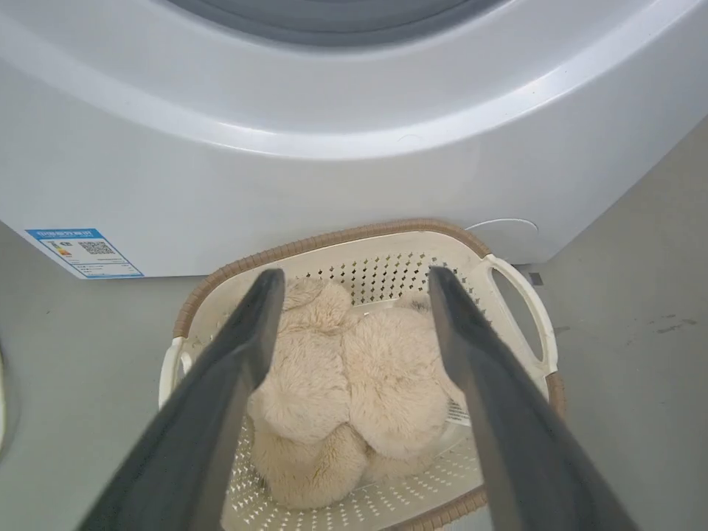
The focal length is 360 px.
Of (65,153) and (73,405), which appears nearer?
(65,153)

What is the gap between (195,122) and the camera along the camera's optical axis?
29.1 cm

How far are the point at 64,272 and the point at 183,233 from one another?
25.0 cm

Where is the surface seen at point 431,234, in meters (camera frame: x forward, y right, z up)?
(0.391, 0.083, 0.034)

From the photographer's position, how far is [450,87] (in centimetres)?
28.1

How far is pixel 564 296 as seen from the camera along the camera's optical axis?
53.7 centimetres

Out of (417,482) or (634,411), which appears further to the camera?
(634,411)

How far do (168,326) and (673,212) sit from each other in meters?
0.85

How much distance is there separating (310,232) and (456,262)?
164 mm

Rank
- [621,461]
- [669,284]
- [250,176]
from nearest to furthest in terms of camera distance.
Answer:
[250,176] → [621,461] → [669,284]

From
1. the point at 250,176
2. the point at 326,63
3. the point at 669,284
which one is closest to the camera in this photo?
the point at 326,63

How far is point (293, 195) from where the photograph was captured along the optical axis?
35.0 centimetres

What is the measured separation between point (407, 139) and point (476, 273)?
163 millimetres

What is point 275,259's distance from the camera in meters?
0.36

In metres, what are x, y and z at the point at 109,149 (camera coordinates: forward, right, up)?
(0.299, -0.195, 0.093)

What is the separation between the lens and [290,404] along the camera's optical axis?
33.5cm

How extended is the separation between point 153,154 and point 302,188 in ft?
0.40

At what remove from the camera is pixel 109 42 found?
24.8cm

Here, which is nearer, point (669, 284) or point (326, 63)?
point (326, 63)

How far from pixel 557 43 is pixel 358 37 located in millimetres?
142

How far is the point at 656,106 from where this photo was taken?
11.01 inches

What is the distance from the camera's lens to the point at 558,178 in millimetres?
351

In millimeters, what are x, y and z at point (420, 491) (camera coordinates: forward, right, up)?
(314, 60, -203)
